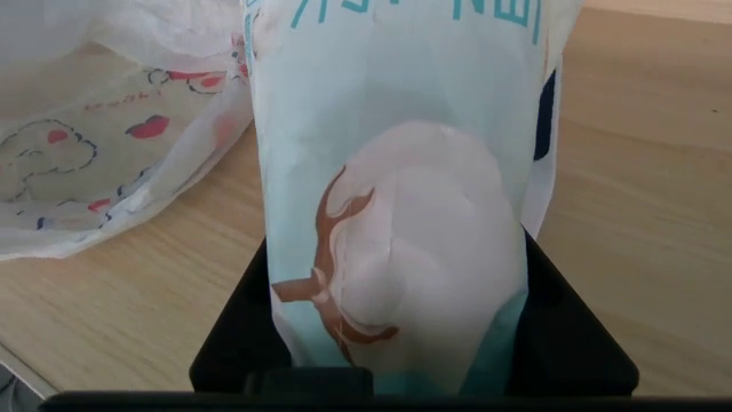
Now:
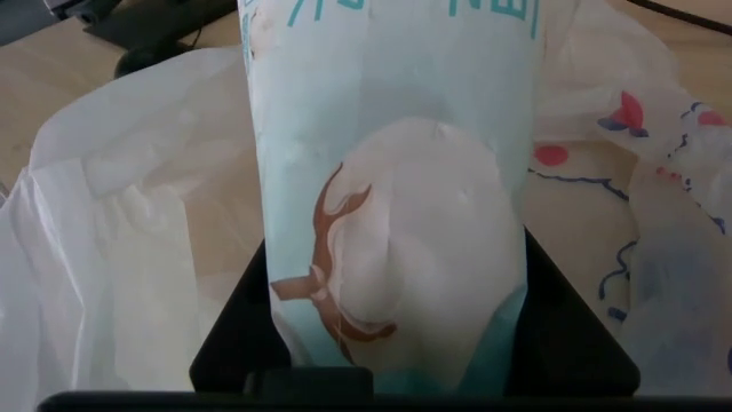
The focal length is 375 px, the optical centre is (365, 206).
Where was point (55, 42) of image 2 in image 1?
out of view
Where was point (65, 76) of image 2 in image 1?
out of view
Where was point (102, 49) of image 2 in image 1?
out of view
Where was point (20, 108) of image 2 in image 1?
out of view
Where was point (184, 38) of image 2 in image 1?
out of view
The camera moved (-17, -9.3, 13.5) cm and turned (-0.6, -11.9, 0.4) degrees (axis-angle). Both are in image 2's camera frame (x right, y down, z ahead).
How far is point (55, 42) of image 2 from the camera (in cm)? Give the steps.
Match in image 1: out of view, so can't triangulate
Depth by eye ≈ 59.2 cm
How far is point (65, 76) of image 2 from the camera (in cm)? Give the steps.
Match in image 1: out of view, so can't triangulate
Depth by eye ≈ 48.9 cm
